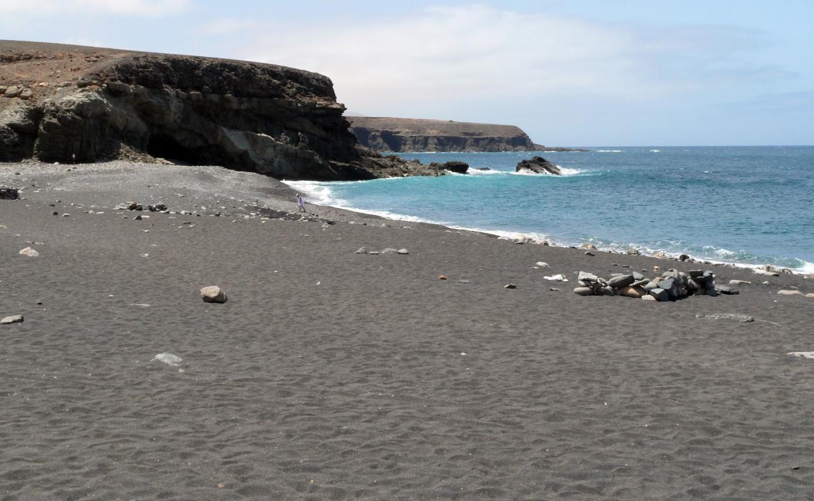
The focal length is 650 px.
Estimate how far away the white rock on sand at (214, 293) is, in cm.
985.9
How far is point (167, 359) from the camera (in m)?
6.980
